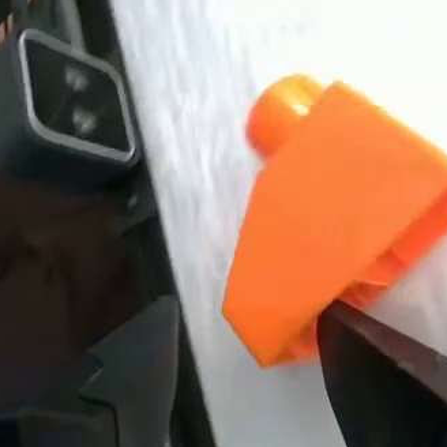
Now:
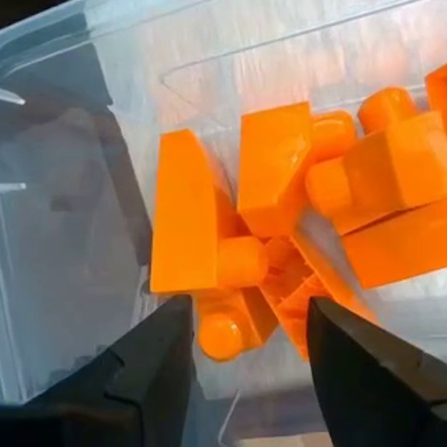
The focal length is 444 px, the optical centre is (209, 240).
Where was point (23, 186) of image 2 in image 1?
out of view
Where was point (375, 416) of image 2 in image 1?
on the gripper
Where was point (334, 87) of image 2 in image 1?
out of view
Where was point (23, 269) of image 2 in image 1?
out of view
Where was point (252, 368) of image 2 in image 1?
out of view
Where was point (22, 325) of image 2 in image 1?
out of view
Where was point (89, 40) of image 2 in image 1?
out of view
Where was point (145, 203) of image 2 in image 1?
out of view
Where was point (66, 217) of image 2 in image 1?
out of view
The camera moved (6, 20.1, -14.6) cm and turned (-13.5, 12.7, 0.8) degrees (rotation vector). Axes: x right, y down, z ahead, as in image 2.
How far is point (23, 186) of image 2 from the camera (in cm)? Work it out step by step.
Match in image 1: out of view, so can't triangulate
Depth ≈ 17.6 cm
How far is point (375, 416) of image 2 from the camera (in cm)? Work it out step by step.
Match in image 1: it moves with the camera, so can't triangulate
Depth ≈ 7.4 cm
